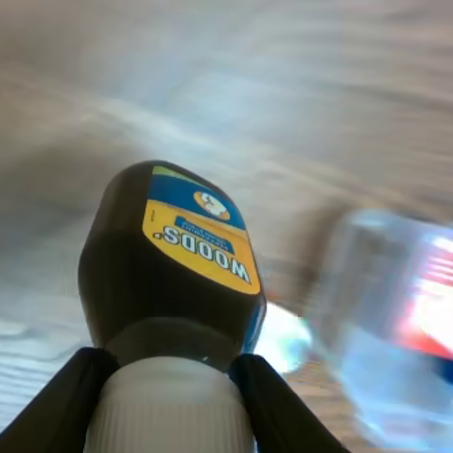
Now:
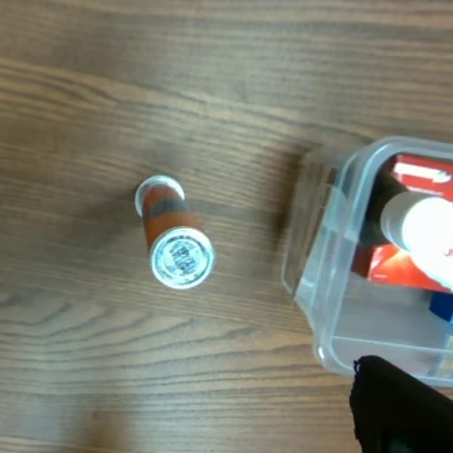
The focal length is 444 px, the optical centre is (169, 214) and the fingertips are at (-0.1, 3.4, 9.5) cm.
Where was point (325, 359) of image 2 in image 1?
[374, 435]
